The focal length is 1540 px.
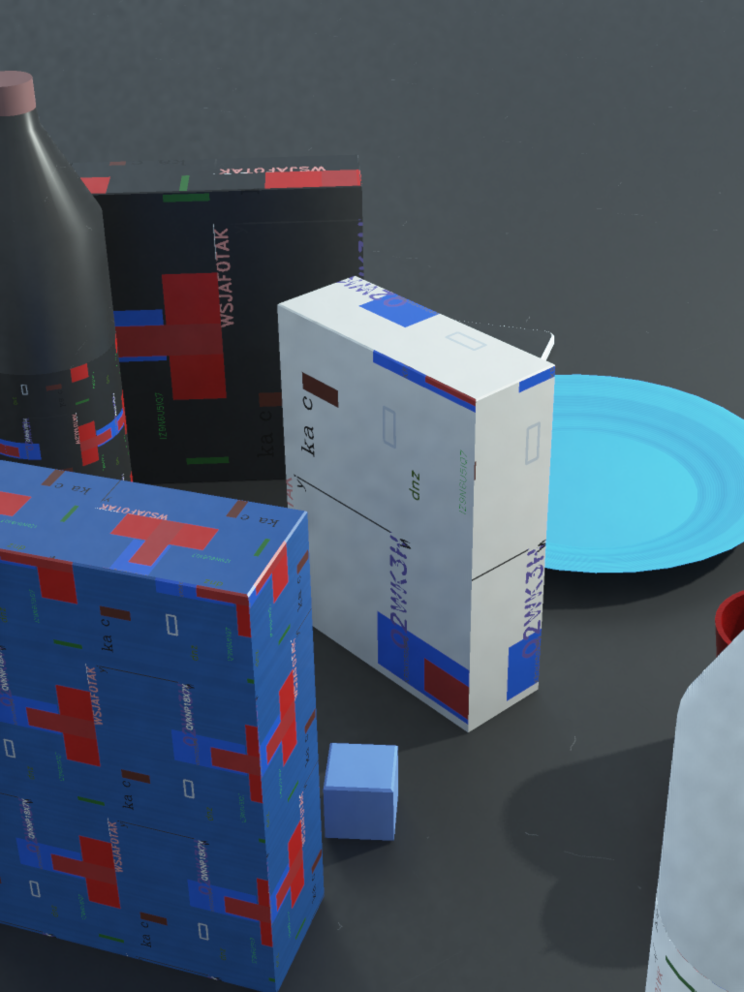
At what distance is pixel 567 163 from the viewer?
5.290 ft

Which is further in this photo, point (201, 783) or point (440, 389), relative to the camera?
point (440, 389)

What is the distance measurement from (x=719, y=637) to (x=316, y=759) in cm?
22.5

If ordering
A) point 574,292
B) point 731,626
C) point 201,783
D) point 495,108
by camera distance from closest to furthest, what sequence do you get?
point 201,783, point 731,626, point 574,292, point 495,108

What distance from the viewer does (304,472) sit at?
2.847 ft

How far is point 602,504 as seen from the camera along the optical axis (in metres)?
1.029

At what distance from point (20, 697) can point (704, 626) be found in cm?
44.3

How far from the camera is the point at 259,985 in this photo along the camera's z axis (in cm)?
68.7

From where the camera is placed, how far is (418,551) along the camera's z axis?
31.93 inches

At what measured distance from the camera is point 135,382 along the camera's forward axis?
1026mm

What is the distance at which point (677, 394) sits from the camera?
1.123 metres

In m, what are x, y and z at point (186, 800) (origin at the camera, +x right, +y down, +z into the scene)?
(-0.077, 0.127, 0.641)

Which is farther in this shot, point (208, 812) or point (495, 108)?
point (495, 108)

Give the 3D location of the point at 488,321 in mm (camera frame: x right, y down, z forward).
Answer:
(98, -146, 1286)

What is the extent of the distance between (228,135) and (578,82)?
17.54 inches

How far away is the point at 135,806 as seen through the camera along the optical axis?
65.3cm

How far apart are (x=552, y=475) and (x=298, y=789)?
1.459 feet
